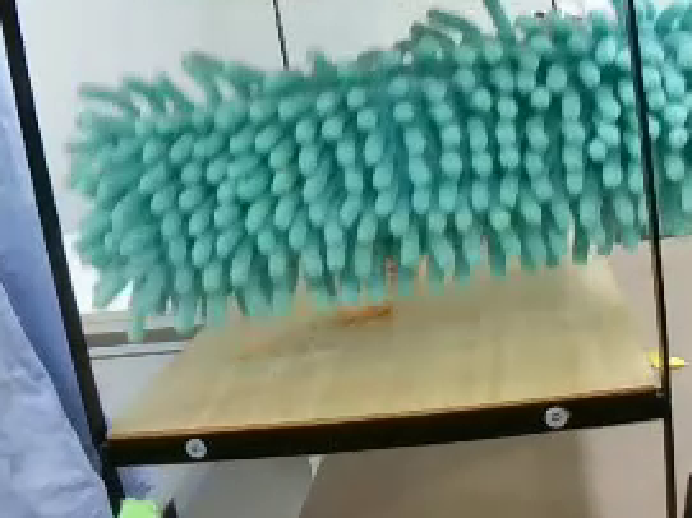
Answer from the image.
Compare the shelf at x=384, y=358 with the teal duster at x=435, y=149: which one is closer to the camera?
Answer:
The teal duster
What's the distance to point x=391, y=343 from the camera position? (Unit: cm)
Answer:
Roughly 39.4 cm
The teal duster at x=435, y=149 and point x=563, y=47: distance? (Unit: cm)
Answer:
Roughly 6.0 cm
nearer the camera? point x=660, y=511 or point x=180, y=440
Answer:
Point x=180, y=440
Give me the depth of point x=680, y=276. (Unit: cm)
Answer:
Roughly 90.9 cm
